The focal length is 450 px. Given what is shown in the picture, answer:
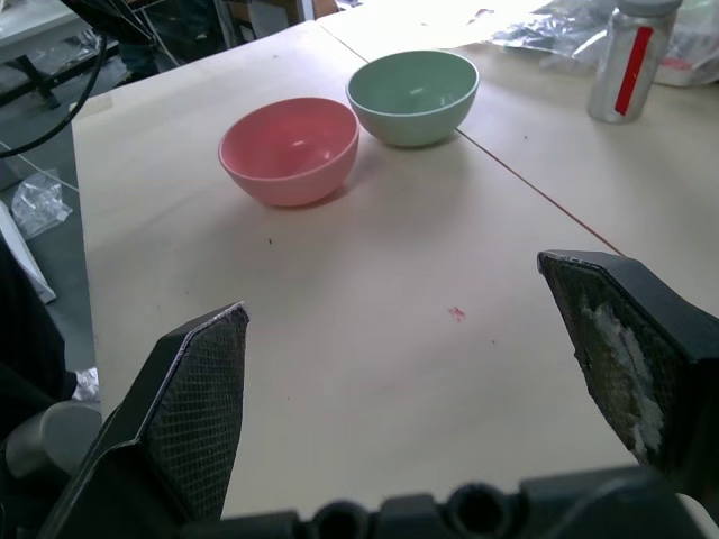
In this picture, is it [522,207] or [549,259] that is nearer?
[549,259]

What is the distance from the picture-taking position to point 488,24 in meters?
0.584

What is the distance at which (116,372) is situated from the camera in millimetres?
329

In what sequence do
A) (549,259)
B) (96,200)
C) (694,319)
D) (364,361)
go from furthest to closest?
1. (96,200)
2. (364,361)
3. (549,259)
4. (694,319)

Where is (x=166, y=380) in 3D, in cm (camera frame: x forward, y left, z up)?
(6.8, 2.9, -1.7)

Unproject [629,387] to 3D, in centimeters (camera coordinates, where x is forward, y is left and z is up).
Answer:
(7.0, -4.4, -1.9)

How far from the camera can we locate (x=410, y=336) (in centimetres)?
29.6

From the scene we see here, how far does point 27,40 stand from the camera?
945mm

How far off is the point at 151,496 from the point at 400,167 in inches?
15.43

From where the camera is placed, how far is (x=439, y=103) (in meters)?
0.482

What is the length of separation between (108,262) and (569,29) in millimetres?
563

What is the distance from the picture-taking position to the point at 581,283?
0.273 ft

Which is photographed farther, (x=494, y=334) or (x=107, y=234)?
(x=107, y=234)

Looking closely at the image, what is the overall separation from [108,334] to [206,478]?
1.090ft

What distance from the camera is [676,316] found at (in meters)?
0.064

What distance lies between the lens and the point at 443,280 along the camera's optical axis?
1.077ft

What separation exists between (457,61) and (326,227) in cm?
23.4

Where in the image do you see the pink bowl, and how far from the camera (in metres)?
(290, 149), 0.461 metres
